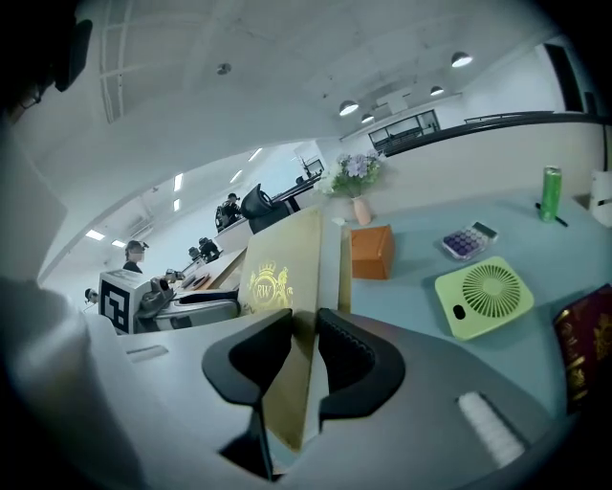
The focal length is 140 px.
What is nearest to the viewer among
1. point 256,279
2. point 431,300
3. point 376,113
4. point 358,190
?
point 256,279

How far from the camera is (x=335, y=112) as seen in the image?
435.8cm

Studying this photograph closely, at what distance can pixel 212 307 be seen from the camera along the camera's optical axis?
0.461 feet

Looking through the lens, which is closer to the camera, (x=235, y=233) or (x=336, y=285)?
(x=336, y=285)

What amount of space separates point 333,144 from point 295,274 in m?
6.476

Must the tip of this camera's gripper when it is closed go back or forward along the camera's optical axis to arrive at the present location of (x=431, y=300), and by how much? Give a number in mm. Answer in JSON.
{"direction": "forward", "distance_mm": 114}

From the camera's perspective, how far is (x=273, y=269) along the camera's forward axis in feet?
0.450

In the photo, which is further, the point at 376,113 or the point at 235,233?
the point at 376,113

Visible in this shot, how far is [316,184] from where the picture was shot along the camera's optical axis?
0.627 metres

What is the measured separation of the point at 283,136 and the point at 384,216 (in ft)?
11.763

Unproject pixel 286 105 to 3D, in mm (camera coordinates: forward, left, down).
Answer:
(2981, 561, -3505)

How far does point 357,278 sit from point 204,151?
108.38 inches

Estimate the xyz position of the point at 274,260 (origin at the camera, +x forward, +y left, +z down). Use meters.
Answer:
(0.139, 0.032, 0.022)

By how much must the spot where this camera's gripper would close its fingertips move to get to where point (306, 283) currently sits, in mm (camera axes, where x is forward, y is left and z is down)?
(6, -6, -16)

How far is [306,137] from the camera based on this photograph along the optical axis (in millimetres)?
3721

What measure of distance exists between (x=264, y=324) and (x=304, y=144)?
5.756 metres

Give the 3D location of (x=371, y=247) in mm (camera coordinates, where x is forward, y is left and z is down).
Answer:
(353, -165, 24)

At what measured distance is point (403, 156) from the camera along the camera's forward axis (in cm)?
43.6

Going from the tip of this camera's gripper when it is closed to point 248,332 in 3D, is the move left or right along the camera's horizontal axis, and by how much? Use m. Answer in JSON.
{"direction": "left", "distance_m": 0.025}

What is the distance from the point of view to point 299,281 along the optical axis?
0.116m

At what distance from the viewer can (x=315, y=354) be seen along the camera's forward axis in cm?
9.2

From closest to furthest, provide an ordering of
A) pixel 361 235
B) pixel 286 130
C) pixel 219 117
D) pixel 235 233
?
1. pixel 361 235
2. pixel 235 233
3. pixel 219 117
4. pixel 286 130

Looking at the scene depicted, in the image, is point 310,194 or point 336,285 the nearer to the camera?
point 336,285

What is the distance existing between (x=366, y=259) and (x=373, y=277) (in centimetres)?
5.8

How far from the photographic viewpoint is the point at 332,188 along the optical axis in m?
0.516

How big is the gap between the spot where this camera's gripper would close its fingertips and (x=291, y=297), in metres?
0.013

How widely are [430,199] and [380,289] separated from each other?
0.447 metres
